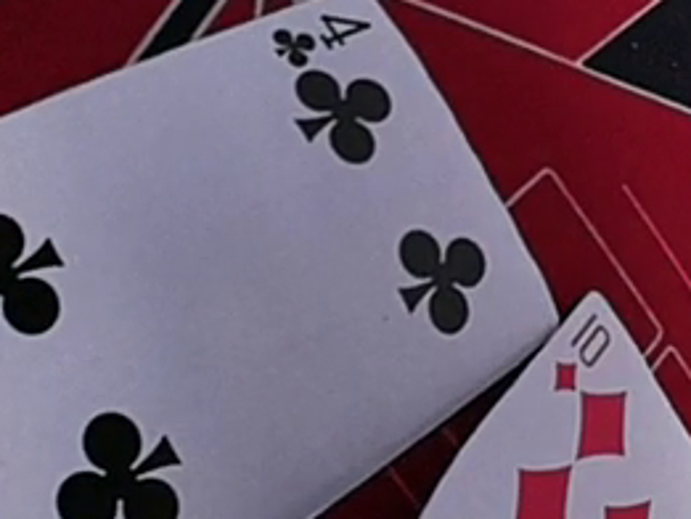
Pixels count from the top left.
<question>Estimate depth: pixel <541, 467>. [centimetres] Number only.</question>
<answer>13</answer>
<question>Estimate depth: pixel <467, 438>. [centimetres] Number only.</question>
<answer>12</answer>
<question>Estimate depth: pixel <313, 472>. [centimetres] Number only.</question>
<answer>11</answer>
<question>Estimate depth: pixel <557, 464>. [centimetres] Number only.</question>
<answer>13</answer>
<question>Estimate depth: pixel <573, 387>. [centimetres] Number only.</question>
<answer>13</answer>
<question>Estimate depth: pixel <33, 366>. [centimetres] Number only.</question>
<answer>10</answer>
